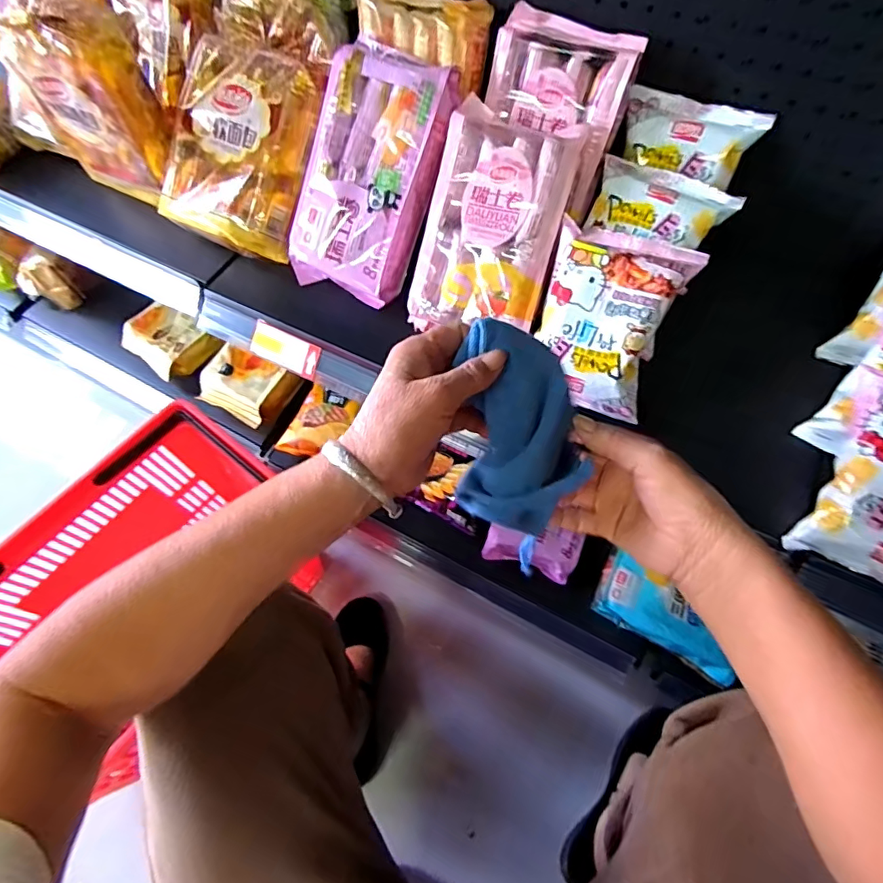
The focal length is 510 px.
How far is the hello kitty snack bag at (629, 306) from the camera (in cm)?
49.1
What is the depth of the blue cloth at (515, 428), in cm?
36.5
